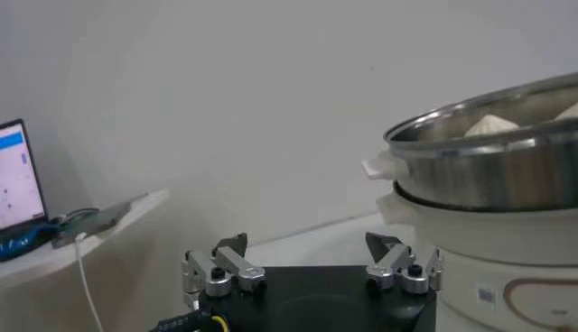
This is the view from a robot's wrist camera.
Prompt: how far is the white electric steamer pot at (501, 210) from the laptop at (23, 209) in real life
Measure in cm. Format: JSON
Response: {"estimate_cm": 89.6}

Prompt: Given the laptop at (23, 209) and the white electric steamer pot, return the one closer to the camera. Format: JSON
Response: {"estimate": "white electric steamer pot"}

